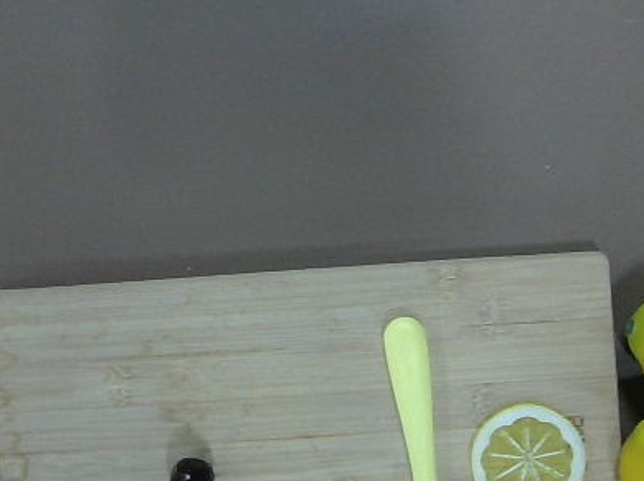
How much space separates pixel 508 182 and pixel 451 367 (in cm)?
10.3

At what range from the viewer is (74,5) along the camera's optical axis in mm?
416

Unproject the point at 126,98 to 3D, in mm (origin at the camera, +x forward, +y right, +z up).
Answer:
(417, -104, 77)

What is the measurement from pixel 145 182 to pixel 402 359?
0.549 feet

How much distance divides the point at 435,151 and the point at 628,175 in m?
0.104

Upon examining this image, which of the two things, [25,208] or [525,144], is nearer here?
[525,144]

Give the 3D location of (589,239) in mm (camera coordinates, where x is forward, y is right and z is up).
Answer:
(396, 143, 0)

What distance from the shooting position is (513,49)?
0.394m

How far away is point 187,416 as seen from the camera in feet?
1.343

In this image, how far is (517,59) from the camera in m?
0.394

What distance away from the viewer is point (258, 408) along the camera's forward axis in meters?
0.405

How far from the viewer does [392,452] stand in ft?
1.309

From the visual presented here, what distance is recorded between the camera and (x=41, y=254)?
0.426 meters

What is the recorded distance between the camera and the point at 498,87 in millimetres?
396

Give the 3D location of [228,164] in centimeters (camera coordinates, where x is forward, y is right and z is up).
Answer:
(41.3, -5.0, 4.1)

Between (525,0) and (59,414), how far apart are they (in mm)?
330

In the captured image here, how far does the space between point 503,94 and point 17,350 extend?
291 mm

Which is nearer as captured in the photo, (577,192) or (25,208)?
(577,192)

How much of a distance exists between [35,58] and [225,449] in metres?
0.233

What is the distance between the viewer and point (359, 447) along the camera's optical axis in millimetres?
401
